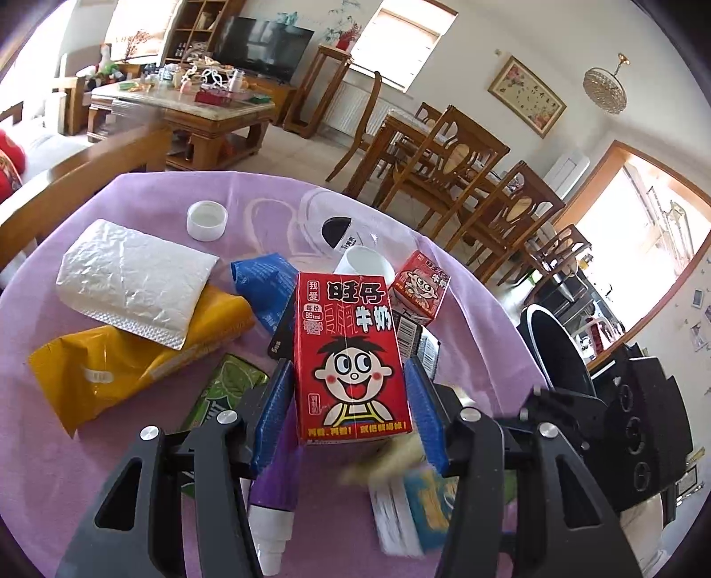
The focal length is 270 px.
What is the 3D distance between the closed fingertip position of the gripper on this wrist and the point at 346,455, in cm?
5.9

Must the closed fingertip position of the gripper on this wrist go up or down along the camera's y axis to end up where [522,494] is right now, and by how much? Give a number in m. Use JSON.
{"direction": "down", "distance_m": 0.023}

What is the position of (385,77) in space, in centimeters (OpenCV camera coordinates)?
(43.6, -270.5, 254.4)

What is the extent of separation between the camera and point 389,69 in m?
2.462

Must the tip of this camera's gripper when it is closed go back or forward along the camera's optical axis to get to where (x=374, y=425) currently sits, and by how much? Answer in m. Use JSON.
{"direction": "back", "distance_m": 0.022}

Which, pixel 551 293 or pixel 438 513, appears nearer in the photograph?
pixel 438 513

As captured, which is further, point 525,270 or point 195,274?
point 525,270

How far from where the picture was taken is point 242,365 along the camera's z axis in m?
0.147

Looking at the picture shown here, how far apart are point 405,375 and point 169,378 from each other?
127 mm

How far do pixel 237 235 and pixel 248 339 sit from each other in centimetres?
10.1

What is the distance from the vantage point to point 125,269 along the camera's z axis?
119 mm

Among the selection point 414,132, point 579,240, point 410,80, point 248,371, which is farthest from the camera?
point 410,80

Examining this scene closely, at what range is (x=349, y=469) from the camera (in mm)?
138

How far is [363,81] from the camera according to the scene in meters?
2.542

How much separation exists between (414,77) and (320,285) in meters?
3.634

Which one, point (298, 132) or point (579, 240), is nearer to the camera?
point (579, 240)

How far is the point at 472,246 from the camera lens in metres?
2.661

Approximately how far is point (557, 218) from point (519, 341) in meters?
3.922

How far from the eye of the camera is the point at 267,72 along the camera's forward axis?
91.31 inches

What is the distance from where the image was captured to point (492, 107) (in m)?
2.487

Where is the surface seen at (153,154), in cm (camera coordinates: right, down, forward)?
(-61.6, -45.0, 61.2)

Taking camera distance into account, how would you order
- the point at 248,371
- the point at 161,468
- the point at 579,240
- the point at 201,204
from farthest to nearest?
the point at 579,240 → the point at 201,204 → the point at 248,371 → the point at 161,468

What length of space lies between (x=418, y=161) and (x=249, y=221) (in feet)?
5.352

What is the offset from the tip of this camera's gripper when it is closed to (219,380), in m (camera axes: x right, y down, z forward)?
(-0.071, 0.010, 0.003)

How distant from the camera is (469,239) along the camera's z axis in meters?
2.663

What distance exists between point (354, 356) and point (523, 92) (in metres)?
4.001

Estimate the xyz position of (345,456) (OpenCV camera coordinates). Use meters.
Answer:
(-0.002, 0.093, 0.142)
